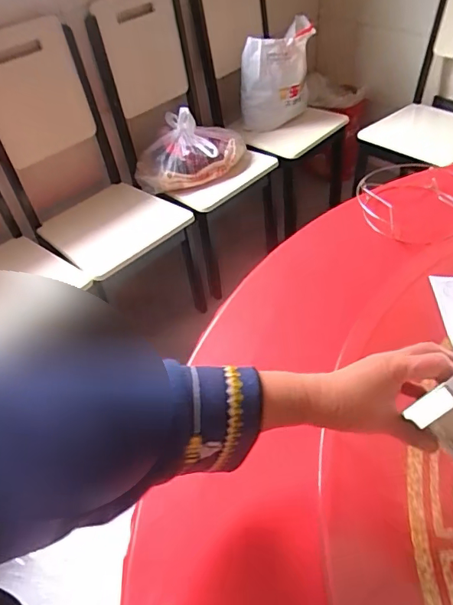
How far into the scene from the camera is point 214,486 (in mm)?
507

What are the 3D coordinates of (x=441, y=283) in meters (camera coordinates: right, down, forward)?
(0.303, -0.027, 0.676)

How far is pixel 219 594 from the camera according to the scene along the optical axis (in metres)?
0.44

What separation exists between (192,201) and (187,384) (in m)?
1.24

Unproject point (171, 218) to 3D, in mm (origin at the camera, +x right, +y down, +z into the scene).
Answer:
(-177, -267, 1524)

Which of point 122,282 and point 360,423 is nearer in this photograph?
point 360,423

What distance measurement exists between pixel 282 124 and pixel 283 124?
0.040ft

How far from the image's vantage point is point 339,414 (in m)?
0.40

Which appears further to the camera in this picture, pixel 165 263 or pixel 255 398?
pixel 165 263

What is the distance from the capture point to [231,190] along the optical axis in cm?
159.4

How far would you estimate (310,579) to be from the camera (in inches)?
17.25

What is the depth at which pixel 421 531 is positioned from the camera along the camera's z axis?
47.9 centimetres

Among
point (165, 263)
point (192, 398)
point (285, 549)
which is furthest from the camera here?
point (165, 263)

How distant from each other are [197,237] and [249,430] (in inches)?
46.37

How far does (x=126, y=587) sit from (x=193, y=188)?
126.9 cm

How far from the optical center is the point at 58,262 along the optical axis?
137.5 cm

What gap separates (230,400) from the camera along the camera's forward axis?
1.276ft

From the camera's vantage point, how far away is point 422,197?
89.6 cm

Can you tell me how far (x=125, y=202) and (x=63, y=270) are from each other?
357mm

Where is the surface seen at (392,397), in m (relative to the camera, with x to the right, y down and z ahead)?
(0.141, 0.081, 0.408)

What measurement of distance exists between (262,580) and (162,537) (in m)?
0.11

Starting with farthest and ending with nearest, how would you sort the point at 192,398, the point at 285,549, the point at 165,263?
the point at 165,263 → the point at 285,549 → the point at 192,398
